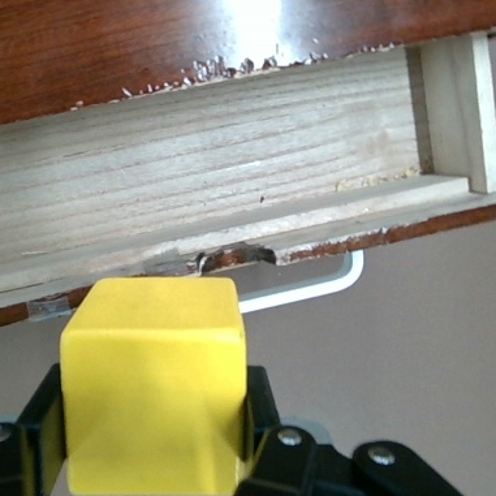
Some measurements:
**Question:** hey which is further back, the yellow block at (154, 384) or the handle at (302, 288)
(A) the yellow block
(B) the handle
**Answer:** B

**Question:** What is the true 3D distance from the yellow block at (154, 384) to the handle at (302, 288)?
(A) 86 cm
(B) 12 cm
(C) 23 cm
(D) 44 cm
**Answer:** C

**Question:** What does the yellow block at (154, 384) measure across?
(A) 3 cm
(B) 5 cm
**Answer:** B

